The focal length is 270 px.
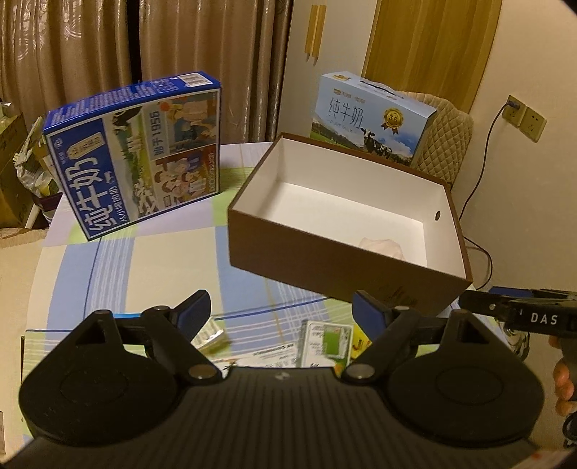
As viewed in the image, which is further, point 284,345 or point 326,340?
point 284,345

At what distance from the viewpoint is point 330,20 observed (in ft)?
2.38

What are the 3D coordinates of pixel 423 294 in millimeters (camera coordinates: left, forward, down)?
(-197, 330, 91)

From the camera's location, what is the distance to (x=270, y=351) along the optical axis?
0.30 meters

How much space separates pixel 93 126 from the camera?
11.19 inches

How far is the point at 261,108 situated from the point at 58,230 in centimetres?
125.0

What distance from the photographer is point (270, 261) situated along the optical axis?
37.6 cm

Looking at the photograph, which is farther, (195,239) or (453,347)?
(195,239)

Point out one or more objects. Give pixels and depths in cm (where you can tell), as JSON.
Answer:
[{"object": "checked tablecloth", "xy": [162, 263], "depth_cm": 39.9}, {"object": "dark blue milk carton", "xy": [137, 155], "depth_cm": 36.3}, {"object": "small pale packet", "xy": [211, 337], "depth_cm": 29.1}, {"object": "brown box", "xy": [325, 260], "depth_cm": 33.9}, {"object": "green-white packet", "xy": [326, 341], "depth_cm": 27.7}, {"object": "crumpled white cloth", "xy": [382, 247]}]

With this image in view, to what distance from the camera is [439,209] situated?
0.47 m

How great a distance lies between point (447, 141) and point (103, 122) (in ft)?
3.17

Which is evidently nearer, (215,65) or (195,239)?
(195,239)

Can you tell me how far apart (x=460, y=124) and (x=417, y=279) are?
750 millimetres

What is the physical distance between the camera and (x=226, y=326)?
1.136ft

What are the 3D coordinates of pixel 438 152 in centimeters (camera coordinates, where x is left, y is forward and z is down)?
(-54.6, 79.8, -26.6)

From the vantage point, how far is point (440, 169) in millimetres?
843

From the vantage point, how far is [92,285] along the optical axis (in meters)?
0.34

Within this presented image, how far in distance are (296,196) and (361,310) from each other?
0.44m
